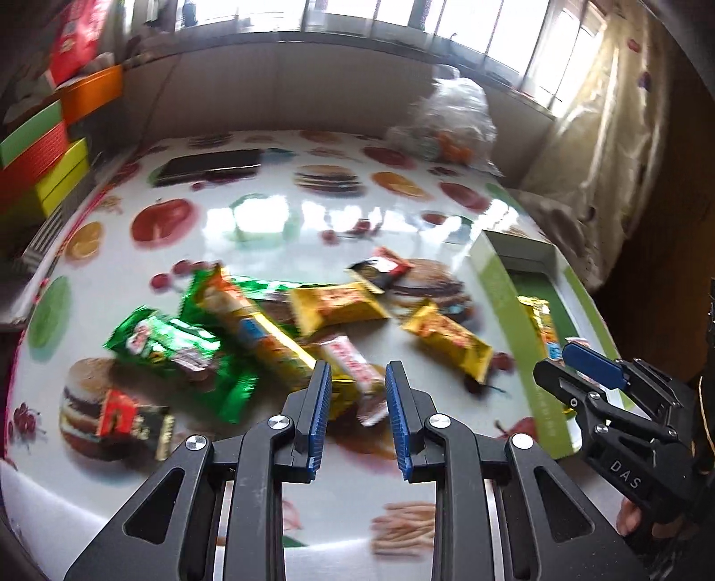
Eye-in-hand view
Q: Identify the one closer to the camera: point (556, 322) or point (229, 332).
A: Point (229, 332)
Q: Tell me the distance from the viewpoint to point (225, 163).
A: 334 millimeters
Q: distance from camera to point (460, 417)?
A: 183 millimeters
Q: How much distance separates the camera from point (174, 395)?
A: 154 millimeters
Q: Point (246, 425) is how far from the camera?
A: 155 millimeters
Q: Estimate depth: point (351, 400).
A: 164 millimeters
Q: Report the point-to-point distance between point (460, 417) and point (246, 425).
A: 153 millimeters
